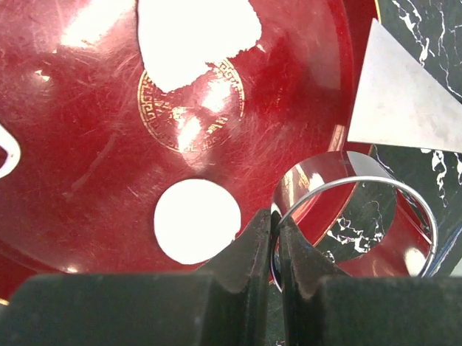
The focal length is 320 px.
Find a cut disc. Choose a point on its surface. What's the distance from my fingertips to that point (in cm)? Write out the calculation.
Where the fingertips would meet: pixel (274, 218), depth ≈ 14.9 cm
Cut disc: pixel (196, 222), depth ≈ 23.3 cm
Forward = object depth − fingertip depth = 23.3 − 14.9 = 8.4 cm
Right of the fingertips ≈ -5.8 cm
Down from the fingertips ≈ 1.3 cm
Distance = √(forward² + right² + down²) = √(8.4² + (-5.8)² + 1.3²) = 10.3 cm
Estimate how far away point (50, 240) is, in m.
0.188
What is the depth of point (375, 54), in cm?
19.3
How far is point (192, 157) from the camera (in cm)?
21.8
